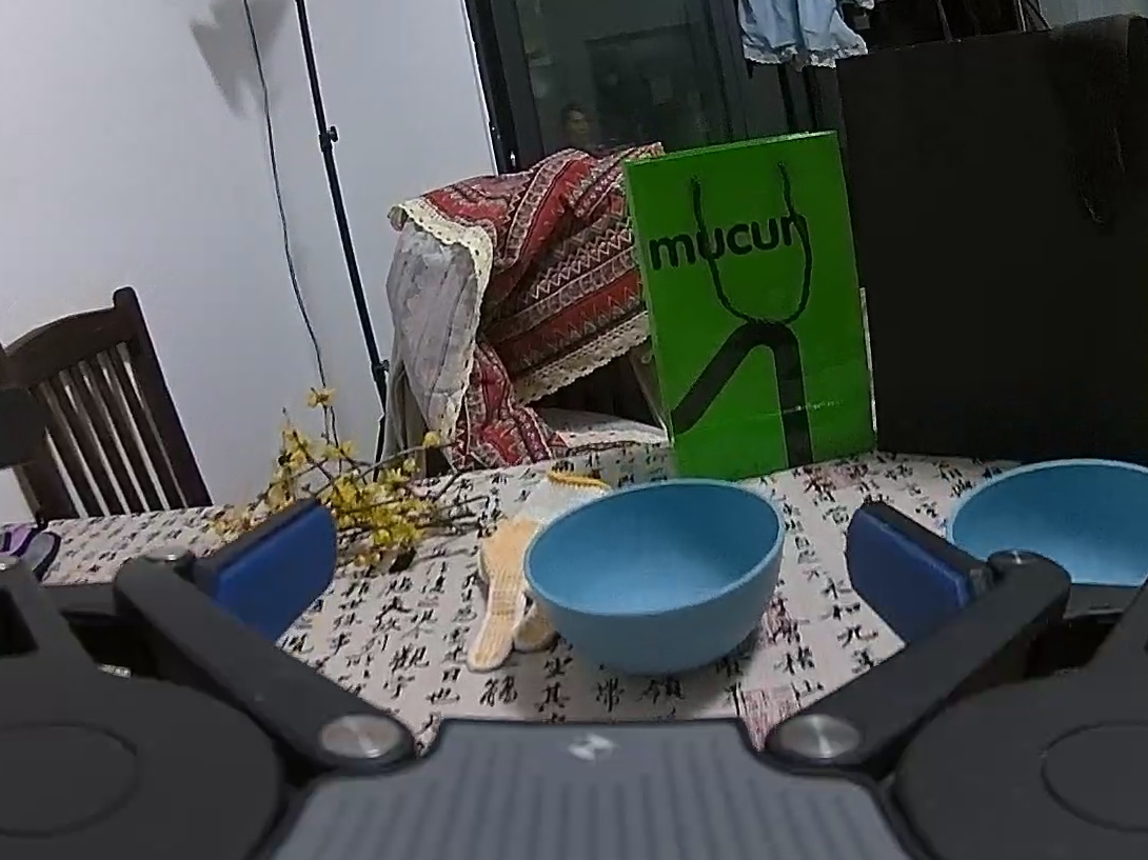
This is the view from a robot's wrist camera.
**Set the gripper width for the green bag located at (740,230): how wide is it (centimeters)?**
17.3 centimeters

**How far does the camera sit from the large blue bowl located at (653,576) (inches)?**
19.6 inches

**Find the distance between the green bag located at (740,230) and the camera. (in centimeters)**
60.5 centimeters

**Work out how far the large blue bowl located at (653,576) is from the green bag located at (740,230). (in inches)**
10.8 inches

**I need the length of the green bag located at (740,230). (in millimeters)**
275 millimeters

